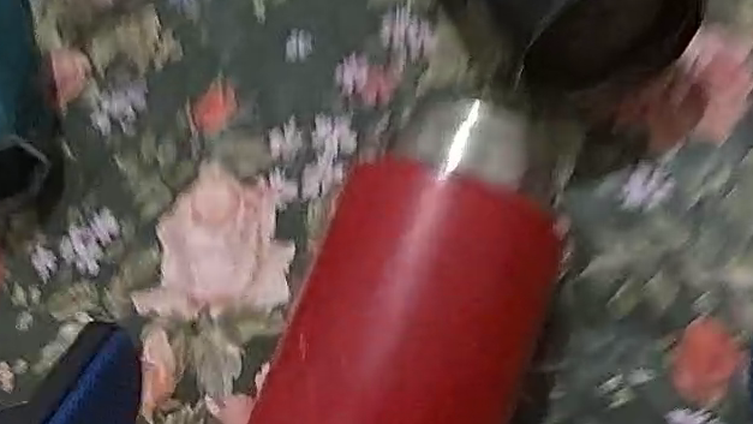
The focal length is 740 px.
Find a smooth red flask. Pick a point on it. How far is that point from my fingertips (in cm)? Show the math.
Where the fingertips would meet: at (444, 333), depth ≈ 12.9 cm
Smooth red flask: at (392, 381), depth ≈ 14.7 cm
Forward = object depth - fingertip depth = 14.7 - 12.9 = 1.8 cm
Right of the fingertips ≈ -1.1 cm
Down from the fingertips ≈ 1.6 cm
Distance = √(forward² + right² + down²) = √(1.8² + (-1.1)² + 1.6²) = 2.6 cm
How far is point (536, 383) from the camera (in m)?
0.193
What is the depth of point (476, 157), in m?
0.178
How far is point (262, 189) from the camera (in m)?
0.246
